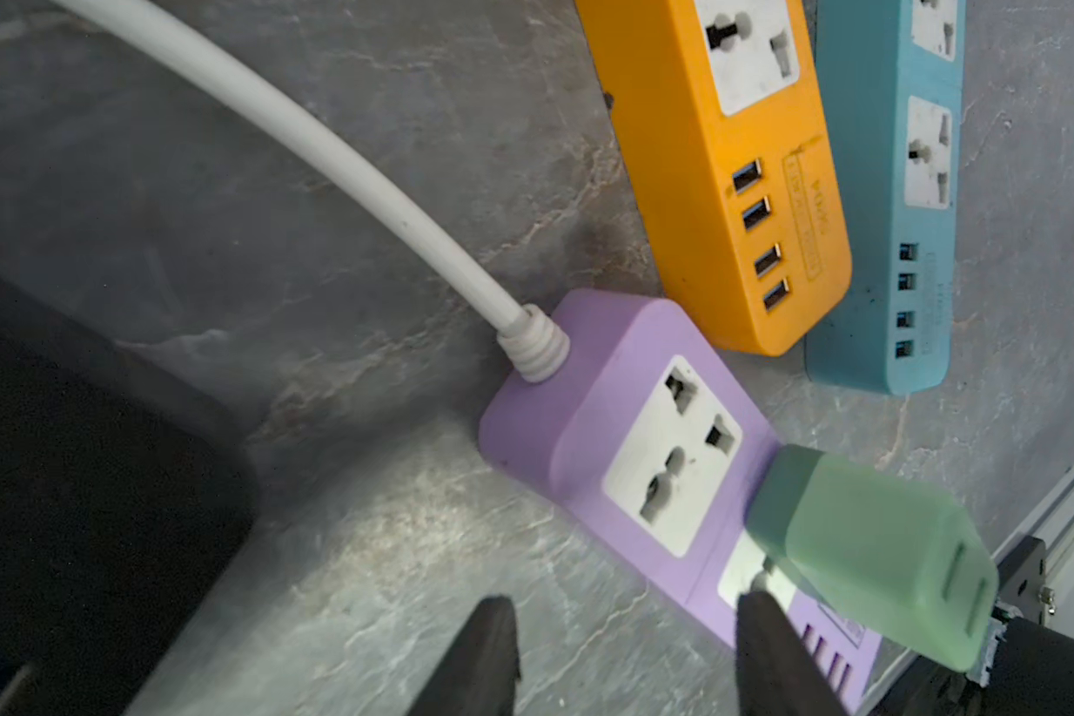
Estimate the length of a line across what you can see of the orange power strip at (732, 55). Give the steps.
Physical size ~ 5.7 cm
Endpoints: (600, 81), (809, 40)
Size in the image = sqrt((809 - 600)**2 + (81 - 40)**2) = 213 px
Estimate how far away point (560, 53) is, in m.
0.146
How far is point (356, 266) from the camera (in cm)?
11.9
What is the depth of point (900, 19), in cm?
18.9
